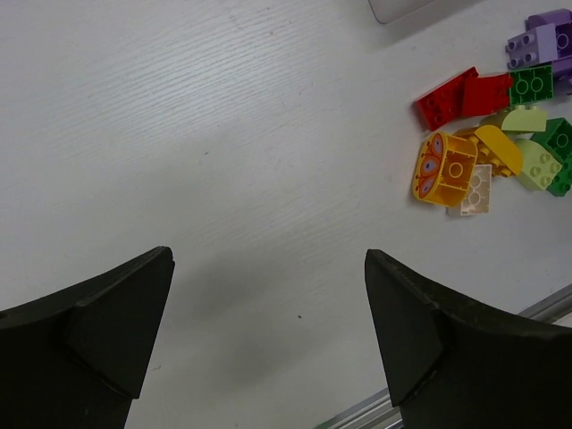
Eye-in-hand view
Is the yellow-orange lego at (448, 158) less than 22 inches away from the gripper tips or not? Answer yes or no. yes
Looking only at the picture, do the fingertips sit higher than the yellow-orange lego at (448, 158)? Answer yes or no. no
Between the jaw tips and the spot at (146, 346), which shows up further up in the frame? the jaw tips
